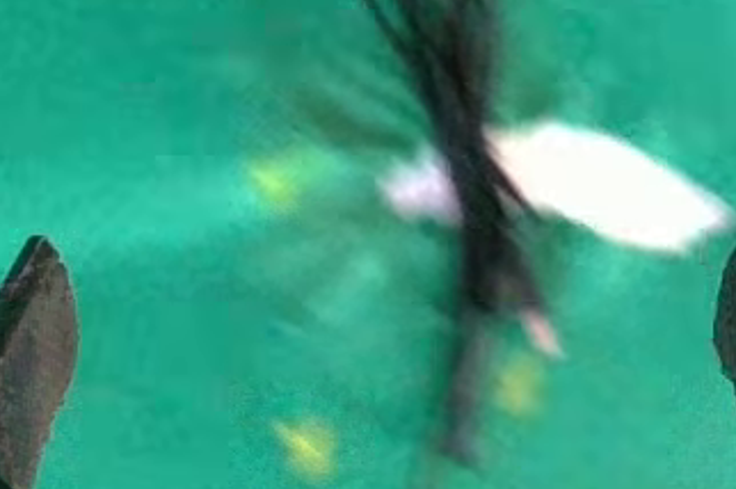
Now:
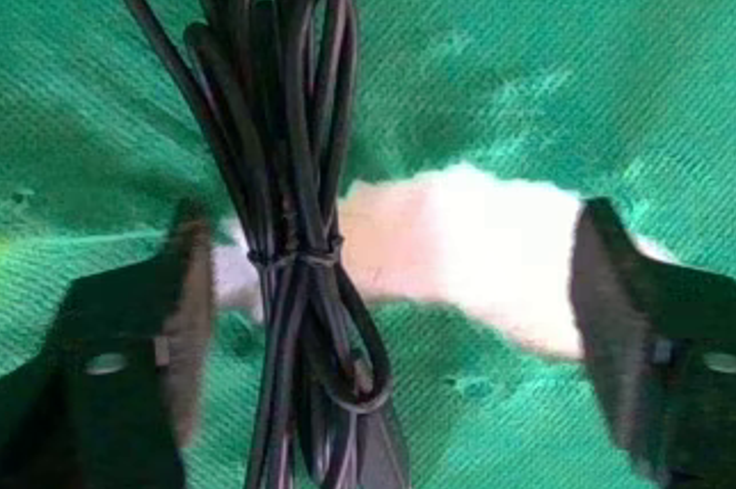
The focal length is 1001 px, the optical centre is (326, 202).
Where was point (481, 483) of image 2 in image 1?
[586, 323]
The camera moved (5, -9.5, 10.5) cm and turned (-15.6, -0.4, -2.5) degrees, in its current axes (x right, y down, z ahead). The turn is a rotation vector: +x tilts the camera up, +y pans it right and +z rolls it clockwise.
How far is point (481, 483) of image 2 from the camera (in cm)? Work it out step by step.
In image 1: (586, 323)
Lens distortion: small
With the camera's turn undone = (586, 323) rotated by (15.6, 0.4, 2.5) degrees = (595, 60)
Shift in y = 60 − 483 = -423 px
Pixels from centre = 60 − 202 = -142 px
Depth = (focal length × move down − pixels from centre × move ahead) ÷ shift = (1001 × (-9.5) − (-142) × 10.5) ÷ (-423) = (-9509.5 − (-1491)) ÷ (-423) = -8018.5 ÷ (-423) = 19.0 cm
